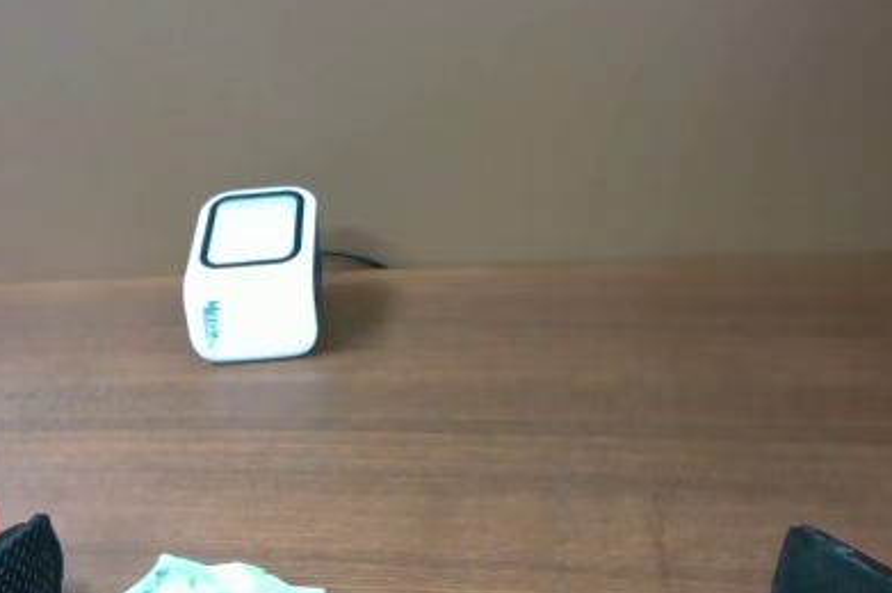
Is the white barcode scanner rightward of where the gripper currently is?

No

